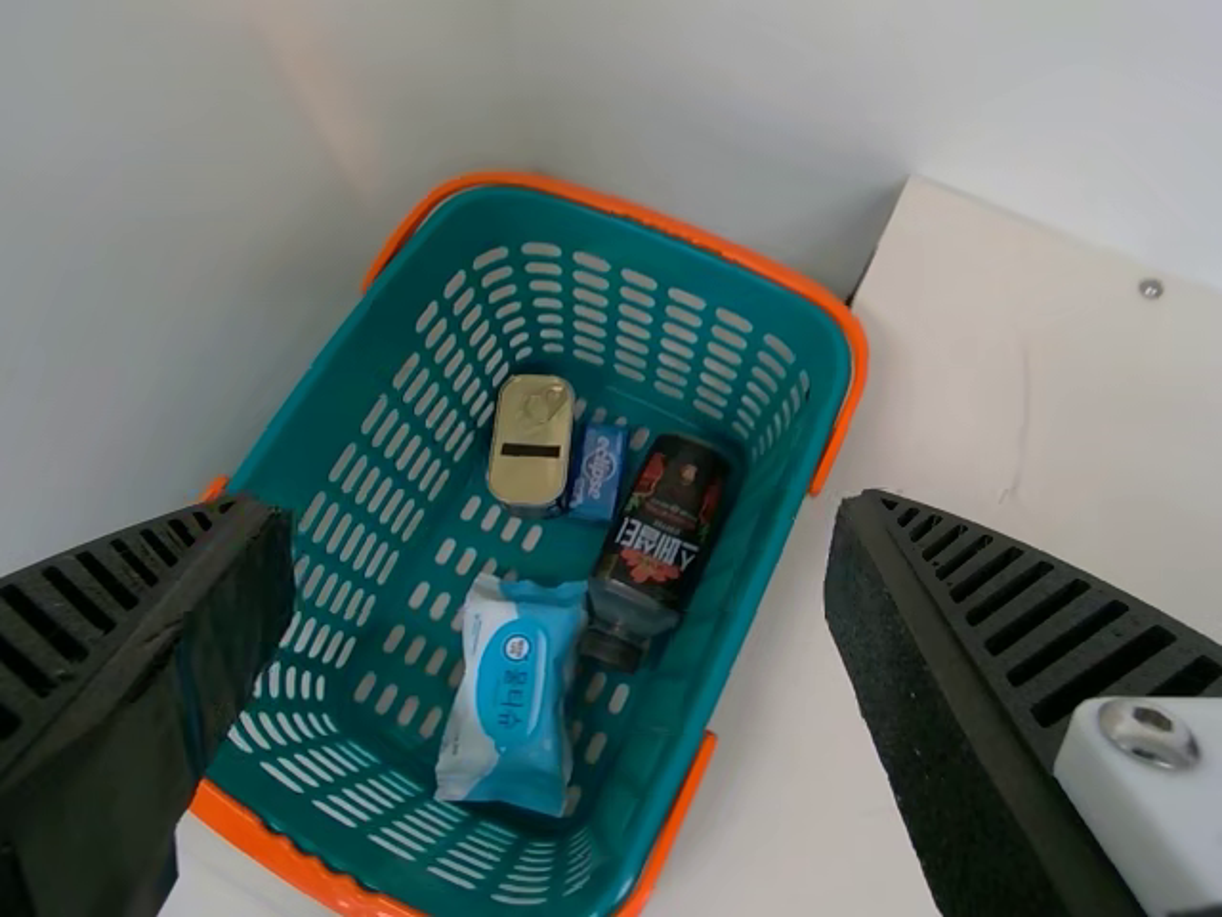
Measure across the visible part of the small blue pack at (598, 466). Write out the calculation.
True span ≈ 7.6 cm
Endpoints: (589, 521), (606, 425)
Span in the image = √((606 - 589)² + (521 - 425)²) = 97 px
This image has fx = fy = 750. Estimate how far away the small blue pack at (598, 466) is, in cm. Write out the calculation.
Distance = focal length × true span / span in the image = 750 × 7.6 / 97 = 58.8 cm
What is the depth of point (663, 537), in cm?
49.3
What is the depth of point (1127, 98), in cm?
40.6
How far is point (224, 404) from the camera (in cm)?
49.0
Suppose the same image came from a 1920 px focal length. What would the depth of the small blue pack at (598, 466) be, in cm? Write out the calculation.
Distance = focal length × true span / span in the image = 1920 × 7.6 / 97 = 150.4 cm
